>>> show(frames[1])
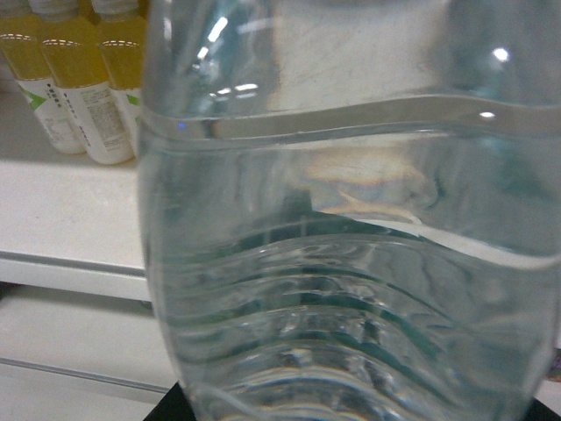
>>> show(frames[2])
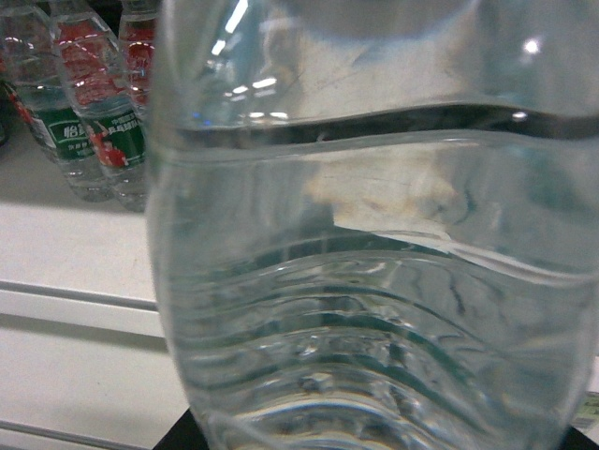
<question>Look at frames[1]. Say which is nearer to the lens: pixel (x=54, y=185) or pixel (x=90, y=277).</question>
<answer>pixel (x=90, y=277)</answer>
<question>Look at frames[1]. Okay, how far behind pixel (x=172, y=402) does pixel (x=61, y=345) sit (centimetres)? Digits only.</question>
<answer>51.6</answer>
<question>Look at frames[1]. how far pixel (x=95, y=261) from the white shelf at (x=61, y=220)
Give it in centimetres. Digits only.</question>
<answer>8.3</answer>
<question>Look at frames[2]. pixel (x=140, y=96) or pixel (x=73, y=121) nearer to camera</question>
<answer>pixel (x=140, y=96)</answer>
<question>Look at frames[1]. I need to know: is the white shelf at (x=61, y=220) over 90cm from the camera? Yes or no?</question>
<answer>no</answer>
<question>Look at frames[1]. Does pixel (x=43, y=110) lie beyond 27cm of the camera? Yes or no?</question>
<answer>yes</answer>
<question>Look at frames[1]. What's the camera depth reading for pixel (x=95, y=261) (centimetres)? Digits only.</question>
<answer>32.2</answer>
